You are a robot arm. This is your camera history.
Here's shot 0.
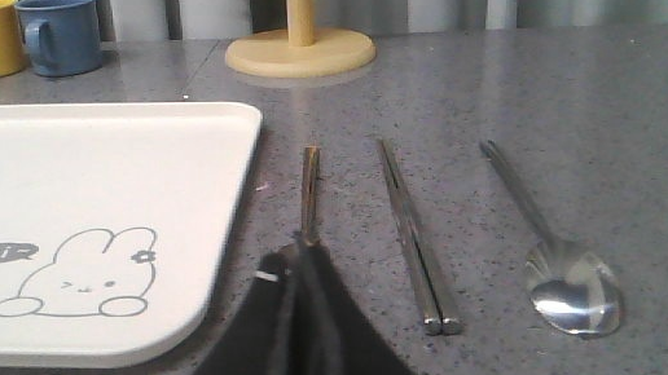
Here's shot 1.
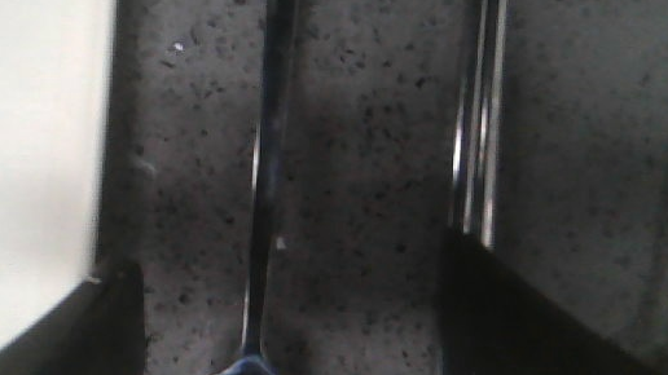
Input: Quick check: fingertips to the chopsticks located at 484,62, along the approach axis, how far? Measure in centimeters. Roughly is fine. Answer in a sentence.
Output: The approach depth from the fingertips to the chopsticks located at 484,62 is about 5 cm.
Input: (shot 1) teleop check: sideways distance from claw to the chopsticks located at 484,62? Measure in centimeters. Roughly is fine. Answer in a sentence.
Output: Measured left/right from the fingertips, the chopsticks located at 484,62 sit 5 cm to the right.
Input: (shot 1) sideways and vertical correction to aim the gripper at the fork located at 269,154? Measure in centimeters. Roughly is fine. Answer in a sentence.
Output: The gripper is lined up with the fork located at 269,154 once it moves 1 cm to the left and 1 cm up.
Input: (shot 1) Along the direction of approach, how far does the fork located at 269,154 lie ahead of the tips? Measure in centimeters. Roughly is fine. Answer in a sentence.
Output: The approach depth from the fingertips to the fork located at 269,154 is about 4 cm.
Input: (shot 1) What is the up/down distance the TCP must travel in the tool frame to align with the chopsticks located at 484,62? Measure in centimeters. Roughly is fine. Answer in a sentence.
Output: Viewed through the wrist-mounted camera, the chopsticks located at 484,62 are displaced vertically from the gripper's boresight by 3 cm up.
